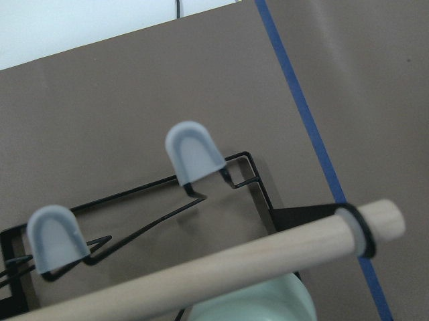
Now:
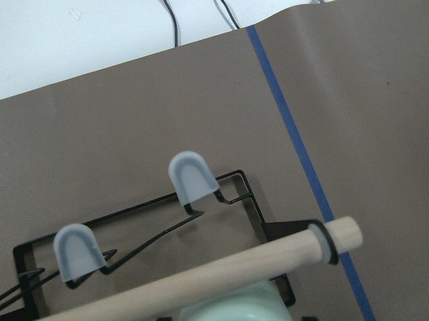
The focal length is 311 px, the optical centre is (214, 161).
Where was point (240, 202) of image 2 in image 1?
[246, 186]
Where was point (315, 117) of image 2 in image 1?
[329, 95]
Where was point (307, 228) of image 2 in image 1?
[334, 213]
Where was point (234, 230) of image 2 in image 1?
[239, 217]
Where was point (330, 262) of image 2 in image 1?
[364, 255]
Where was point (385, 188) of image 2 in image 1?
[404, 173]
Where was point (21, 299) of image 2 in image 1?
[7, 287]
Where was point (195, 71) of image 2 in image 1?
[198, 44]
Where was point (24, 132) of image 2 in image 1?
[12, 108]
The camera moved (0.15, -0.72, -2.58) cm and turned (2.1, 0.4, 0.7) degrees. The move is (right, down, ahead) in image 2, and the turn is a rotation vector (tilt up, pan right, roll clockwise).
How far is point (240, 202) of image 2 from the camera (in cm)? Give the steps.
Same point in image 1: (246, 186)
Lens distortion: small
Without the rotation = (246, 186) rotated by (-2.1, -0.4, -0.7) degrees = (244, 197)
Parallax in y = 197 - 202 = -5 px, too small to triangulate
Estimated depth: about 31.3 cm
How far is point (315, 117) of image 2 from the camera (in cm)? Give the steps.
Same point in image 1: (329, 95)
Lens distortion: small
Without the rotation = (329, 95) rotated by (-2.1, -0.4, -0.7) degrees = (325, 106)
Parallax in y = 106 - 117 = -11 px
Pixels from centre = 106 - 161 = -55 px
Depth = (focal length * move down - pixels from centre * move ahead) / parallax = (311 * (-0.72) - (-55) * (-2.58)) / (-11) = (-223.92 - 141.9) / (-11) = -365.82 / (-11) = 33.3 cm
